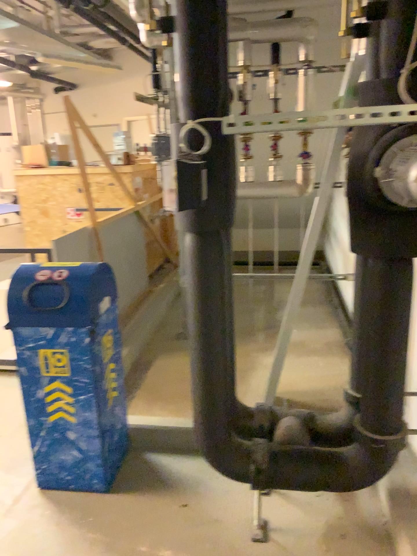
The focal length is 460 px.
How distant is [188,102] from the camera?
1.45 m

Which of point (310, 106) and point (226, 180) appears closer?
point (226, 180)

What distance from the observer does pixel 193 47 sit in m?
1.44

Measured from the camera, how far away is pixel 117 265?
4.31 m

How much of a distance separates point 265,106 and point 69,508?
3.29m

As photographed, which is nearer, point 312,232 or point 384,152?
point 384,152

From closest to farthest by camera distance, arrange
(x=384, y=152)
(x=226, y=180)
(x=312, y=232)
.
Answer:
(x=384, y=152) → (x=226, y=180) → (x=312, y=232)

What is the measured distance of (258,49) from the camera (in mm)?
3178

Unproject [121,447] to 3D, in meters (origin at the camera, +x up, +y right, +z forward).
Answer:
(-0.91, -0.45, 2.40)

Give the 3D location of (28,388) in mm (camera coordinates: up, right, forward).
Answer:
(-528, -810, 2092)

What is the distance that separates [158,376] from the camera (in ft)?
10.7

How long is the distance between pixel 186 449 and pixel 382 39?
6.76 feet

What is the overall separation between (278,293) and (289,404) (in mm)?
1313

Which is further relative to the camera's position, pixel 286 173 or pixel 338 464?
pixel 286 173

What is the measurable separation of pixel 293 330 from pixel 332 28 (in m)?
2.26

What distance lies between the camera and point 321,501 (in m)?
2.10

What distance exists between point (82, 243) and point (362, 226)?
260 cm

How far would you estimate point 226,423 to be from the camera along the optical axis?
1.82m

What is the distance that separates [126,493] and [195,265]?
1.26m

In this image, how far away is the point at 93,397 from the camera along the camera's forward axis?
6.88 feet

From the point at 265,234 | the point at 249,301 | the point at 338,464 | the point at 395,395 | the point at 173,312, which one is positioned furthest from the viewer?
the point at 173,312

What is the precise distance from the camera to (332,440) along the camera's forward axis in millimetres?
1959

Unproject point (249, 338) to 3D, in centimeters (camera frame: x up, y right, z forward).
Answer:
(-54, 34, 373)
